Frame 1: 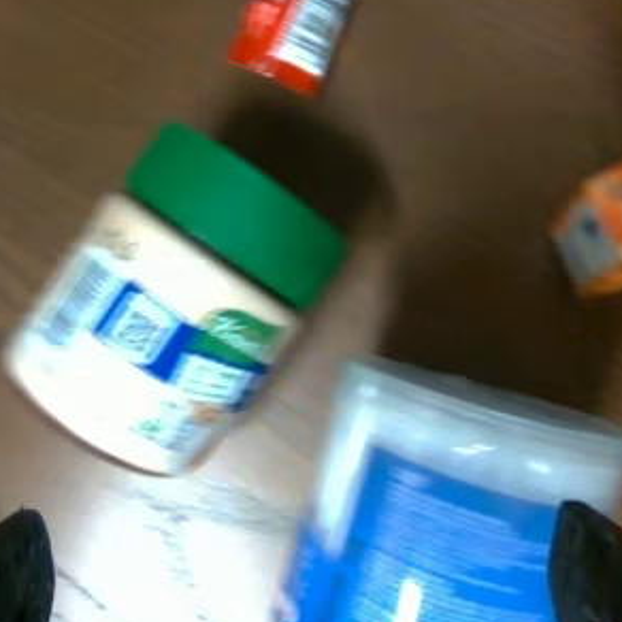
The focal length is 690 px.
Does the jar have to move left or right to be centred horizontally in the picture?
Right.
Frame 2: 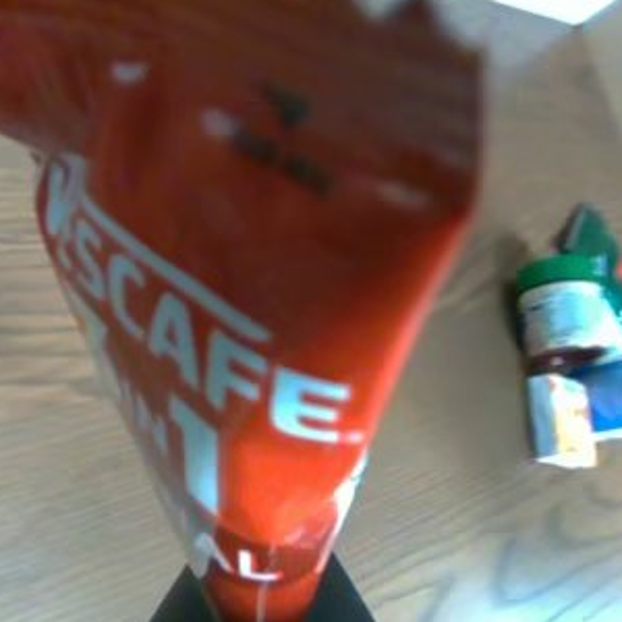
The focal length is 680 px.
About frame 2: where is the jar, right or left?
Right.
